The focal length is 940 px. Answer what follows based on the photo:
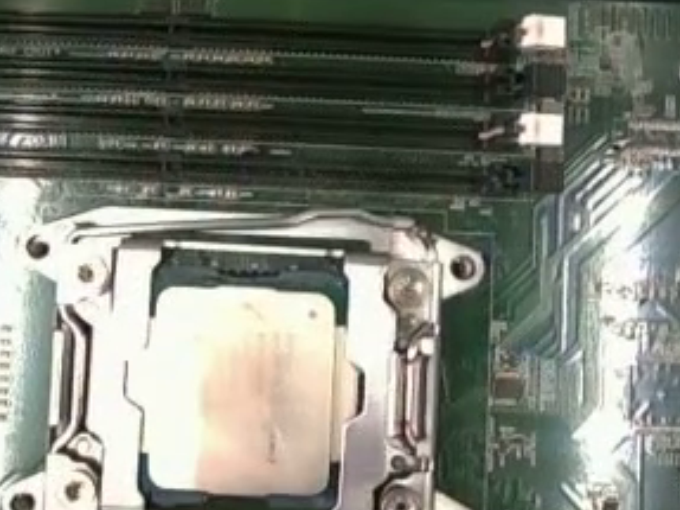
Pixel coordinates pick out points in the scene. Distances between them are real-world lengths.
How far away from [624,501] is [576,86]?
0.302 feet

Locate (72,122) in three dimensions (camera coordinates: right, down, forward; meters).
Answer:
(-0.059, -0.029, 0.204)

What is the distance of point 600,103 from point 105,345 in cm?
12.2

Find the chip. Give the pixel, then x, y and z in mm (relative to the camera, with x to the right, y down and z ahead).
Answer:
(240, 380), at (-21, 26, 200)

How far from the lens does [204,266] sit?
205 millimetres

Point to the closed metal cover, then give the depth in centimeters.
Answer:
[74,375], 20.0 centimeters

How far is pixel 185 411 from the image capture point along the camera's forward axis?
19.9 centimetres

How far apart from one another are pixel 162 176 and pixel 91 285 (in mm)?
28

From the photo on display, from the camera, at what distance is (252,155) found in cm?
20.7

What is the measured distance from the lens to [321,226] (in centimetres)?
20.7

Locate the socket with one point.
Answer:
(110, 292)

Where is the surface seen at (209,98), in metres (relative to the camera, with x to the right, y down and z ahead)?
(-0.029, -0.035, 0.207)

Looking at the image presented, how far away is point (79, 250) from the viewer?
0.661 feet

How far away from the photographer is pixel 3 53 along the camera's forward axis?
0.666 feet

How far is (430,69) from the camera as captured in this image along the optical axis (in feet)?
0.69

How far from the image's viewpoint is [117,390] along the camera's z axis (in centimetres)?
19.9

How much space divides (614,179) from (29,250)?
131mm
